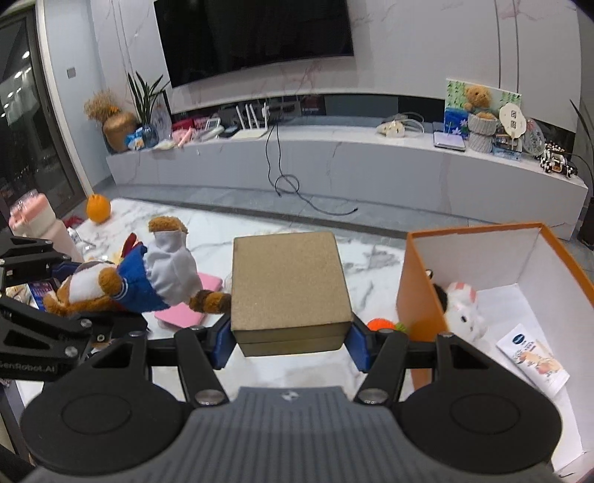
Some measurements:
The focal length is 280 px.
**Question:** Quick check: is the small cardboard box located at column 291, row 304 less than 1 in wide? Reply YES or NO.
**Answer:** NO.

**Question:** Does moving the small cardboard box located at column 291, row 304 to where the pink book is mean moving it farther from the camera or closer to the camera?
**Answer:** Farther.

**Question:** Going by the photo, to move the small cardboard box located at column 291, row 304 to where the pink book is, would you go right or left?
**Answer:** Left.

